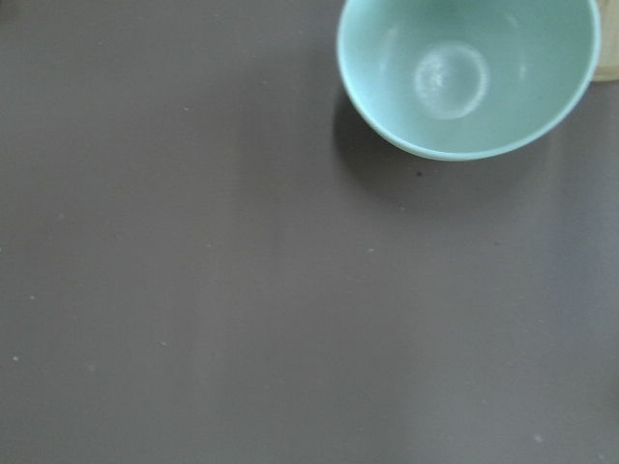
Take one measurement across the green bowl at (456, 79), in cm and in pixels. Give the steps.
Actual size ≈ 12.9 cm
Opposite edges: (342, 80), (589, 80)
Size in pixels = 589 − 342 = 247 px
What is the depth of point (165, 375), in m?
0.30
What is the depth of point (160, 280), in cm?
31.2
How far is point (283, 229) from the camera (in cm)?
30.3
